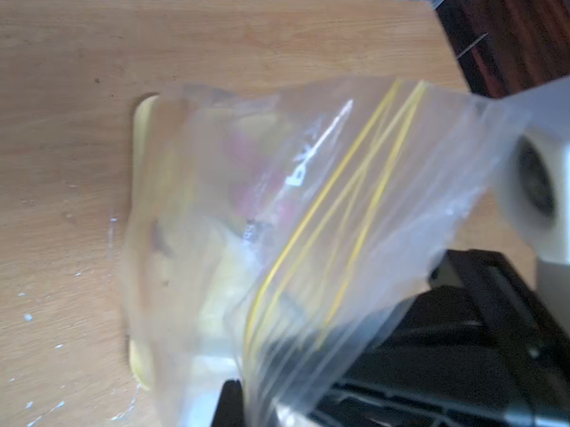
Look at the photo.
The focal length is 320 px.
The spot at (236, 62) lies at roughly 17.5 in from the camera.
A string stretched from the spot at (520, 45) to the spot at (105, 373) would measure 30.4 in.
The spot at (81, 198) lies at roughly 12.1 in from the camera.
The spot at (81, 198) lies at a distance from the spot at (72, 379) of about 6.5 in.
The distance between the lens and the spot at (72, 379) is 10.5 in.
